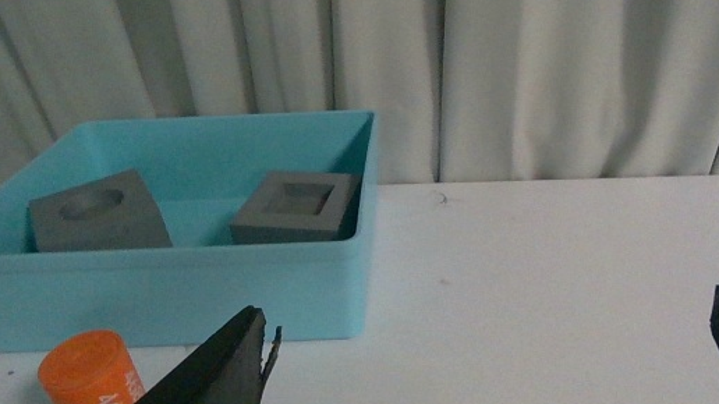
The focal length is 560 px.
the orange cylinder fingertip range	12 in
